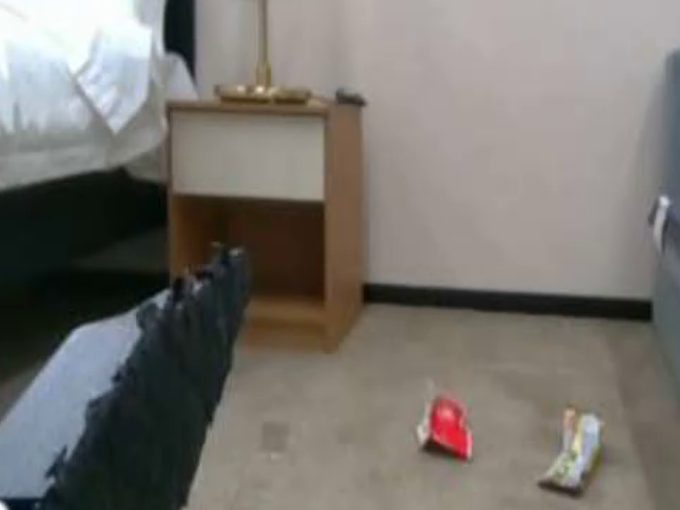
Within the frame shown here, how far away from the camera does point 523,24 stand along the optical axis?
6.075 ft

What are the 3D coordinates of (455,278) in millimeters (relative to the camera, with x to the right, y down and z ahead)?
(341, 53, 1971)

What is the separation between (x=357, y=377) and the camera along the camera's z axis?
1548mm

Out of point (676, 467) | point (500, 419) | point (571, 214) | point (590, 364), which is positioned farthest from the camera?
point (571, 214)

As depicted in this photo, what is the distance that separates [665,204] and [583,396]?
1.318ft

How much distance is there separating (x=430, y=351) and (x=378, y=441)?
0.444 m

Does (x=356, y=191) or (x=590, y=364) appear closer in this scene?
(x=590, y=364)

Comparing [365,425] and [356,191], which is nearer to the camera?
[365,425]

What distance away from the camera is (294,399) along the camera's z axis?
1.452m

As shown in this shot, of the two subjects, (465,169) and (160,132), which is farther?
(465,169)

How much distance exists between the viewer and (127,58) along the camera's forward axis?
1513 millimetres

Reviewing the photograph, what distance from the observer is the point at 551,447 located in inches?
47.77

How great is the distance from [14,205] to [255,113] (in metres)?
0.509

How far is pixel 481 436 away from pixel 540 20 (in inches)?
38.65

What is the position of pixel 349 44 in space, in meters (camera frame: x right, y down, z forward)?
(0.035, -0.451, 1.992)

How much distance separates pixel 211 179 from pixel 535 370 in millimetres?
837

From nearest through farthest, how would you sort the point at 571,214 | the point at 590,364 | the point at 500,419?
the point at 500,419 < the point at 590,364 < the point at 571,214

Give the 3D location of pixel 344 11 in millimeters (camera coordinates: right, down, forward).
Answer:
(23, -518, 1987)

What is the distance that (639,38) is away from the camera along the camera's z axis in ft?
5.779

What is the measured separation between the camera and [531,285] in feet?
6.283

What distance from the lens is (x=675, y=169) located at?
63.75 inches

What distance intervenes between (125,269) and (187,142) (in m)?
0.629

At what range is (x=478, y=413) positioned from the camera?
4.461 ft
